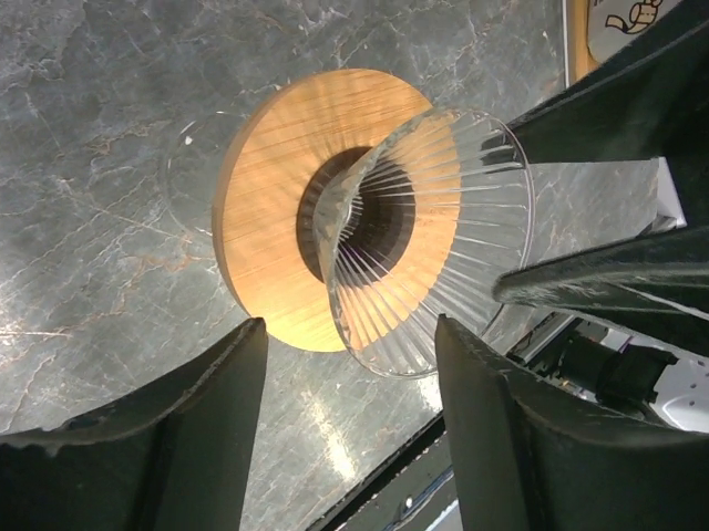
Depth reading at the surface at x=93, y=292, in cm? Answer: 28.6 cm
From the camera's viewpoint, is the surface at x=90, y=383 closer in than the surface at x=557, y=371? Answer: Yes
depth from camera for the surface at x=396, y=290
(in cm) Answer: 22.2 cm
